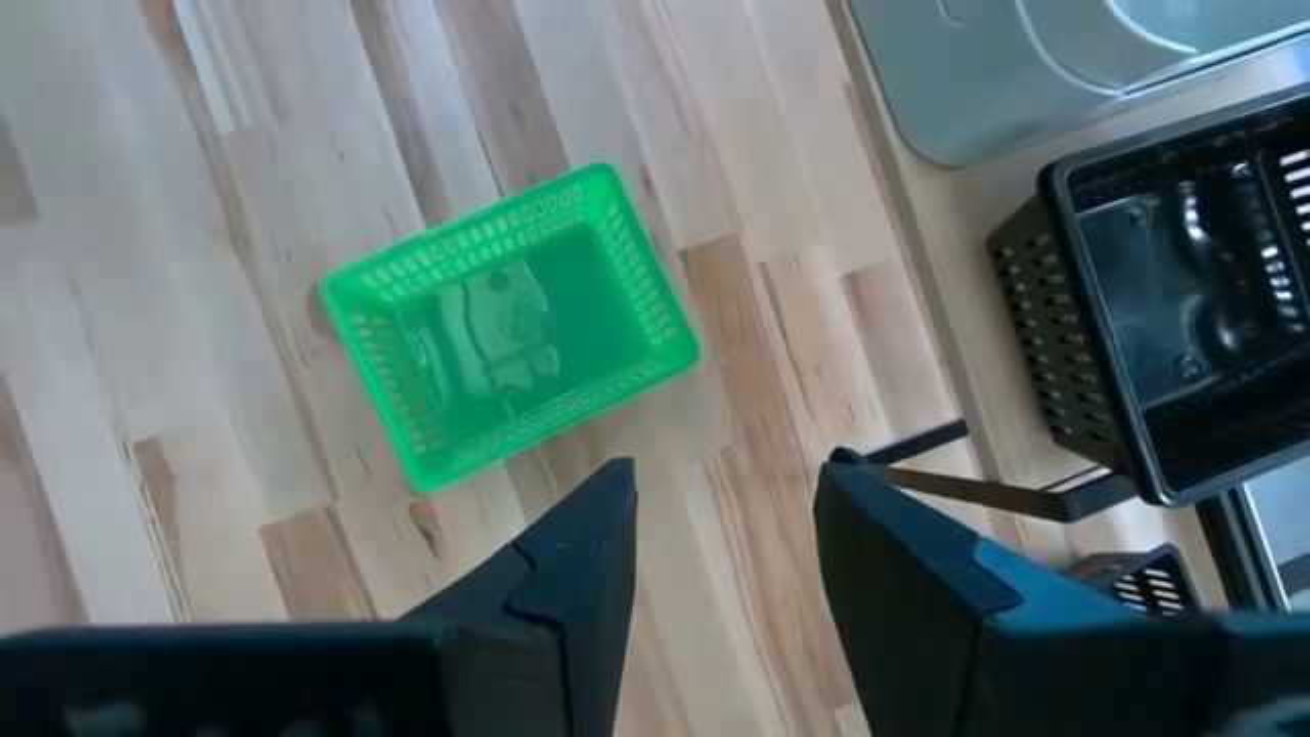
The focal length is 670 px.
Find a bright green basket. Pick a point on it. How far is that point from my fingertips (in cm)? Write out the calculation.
Where the fingertips would meet: pixel (729, 485), depth ~ 10.9 cm
Bright green basket: pixel (512, 320), depth ~ 37.8 cm
Forward = object depth - fingertip depth = 37.8 - 10.9 = 26.9 cm
Right of the fingertips ~ -9.7 cm
Down from the fingertips ~ -4.8 cm
Straight-line distance = sqrt(forward**2 + right**2 + down**2) = sqrt(26.9**2 + (-9.7)**2 + (-4.8)**2) = 29.0 cm
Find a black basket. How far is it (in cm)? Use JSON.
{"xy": [1153, 248], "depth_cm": 26.2}
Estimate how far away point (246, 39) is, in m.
0.365
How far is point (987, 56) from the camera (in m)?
0.193
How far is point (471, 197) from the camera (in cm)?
38.0
